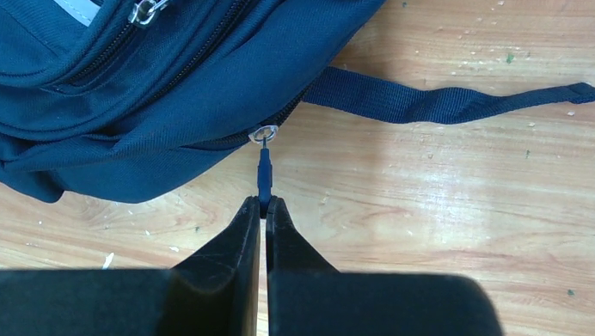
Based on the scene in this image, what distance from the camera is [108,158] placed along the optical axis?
155mm

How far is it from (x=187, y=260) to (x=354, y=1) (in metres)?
0.112

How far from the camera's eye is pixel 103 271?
3.4 cm

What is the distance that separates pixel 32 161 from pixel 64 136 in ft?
0.078

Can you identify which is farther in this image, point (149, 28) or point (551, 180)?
point (551, 180)

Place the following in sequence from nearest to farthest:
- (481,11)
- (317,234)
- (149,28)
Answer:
(149,28), (481,11), (317,234)

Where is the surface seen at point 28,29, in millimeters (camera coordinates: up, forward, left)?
(56, 143, 109)

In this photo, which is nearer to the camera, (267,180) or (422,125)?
(267,180)

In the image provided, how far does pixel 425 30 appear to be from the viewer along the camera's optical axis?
0.721 ft

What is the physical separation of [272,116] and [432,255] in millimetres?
140

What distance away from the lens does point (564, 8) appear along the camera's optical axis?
0.202 m

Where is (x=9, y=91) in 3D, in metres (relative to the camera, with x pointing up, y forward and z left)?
(0.034, 0.158, 0.130)

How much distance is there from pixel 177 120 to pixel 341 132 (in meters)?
0.118

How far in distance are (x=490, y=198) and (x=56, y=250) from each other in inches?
13.21

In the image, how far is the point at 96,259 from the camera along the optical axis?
29.8 centimetres

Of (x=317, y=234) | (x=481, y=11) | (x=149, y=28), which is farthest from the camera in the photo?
(x=317, y=234)

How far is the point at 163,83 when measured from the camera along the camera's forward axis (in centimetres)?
14.9

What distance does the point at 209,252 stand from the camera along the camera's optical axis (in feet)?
0.293

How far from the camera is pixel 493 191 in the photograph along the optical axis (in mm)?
220

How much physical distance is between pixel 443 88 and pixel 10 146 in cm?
23.1

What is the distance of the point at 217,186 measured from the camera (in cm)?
26.4

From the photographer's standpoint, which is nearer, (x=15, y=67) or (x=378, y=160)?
(x=15, y=67)

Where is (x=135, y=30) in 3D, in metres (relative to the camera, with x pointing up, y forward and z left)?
(0.053, 0.139, 0.063)
